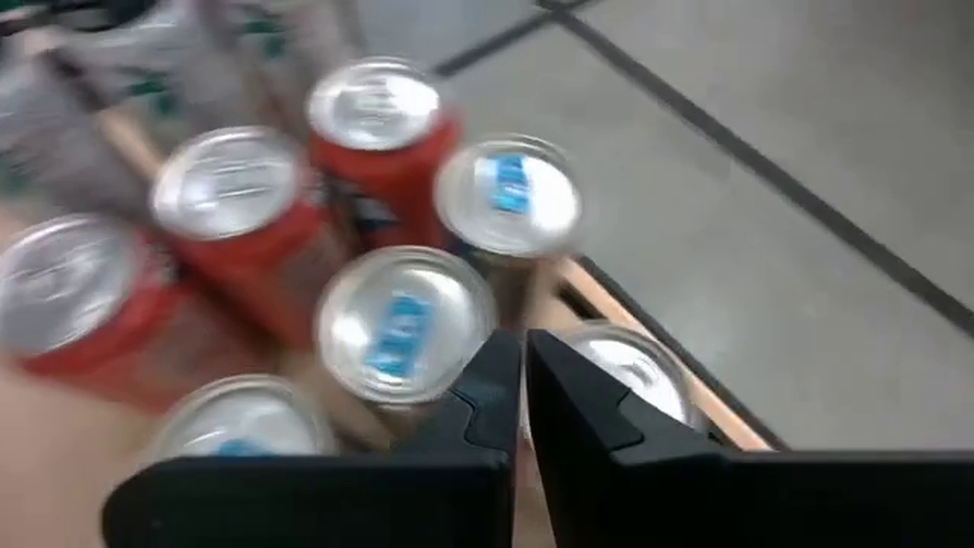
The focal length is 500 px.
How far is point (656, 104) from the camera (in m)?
1.627
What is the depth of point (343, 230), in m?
0.235
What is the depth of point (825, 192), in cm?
146.4
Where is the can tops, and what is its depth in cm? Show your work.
Position in the image: (405, 318)
Opposite edges: (346, 389), (453, 256)
Apparent size = √((453 − 346)² + (389 − 256)²) = 171 px
Physical size ≈ 5.3 cm
Distance = focal length × physical size ÷ apparent size = 500 × 5.3 ÷ 171 = 15.5 cm
